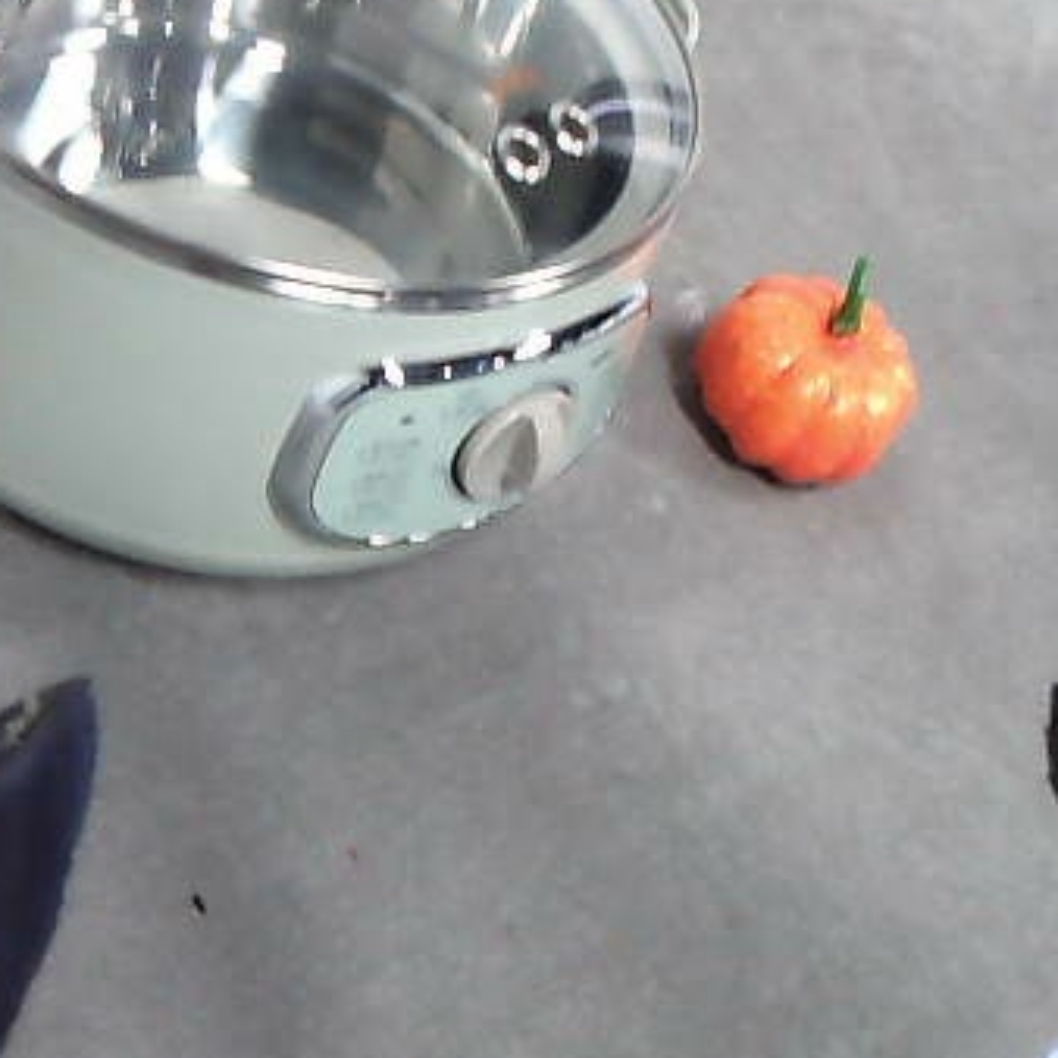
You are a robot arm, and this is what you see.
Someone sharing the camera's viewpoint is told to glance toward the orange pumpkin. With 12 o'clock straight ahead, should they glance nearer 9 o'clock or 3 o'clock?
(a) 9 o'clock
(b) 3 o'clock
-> (b)
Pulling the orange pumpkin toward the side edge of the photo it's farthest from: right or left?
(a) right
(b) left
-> (b)
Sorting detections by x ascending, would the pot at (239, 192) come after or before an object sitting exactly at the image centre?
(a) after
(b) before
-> (b)
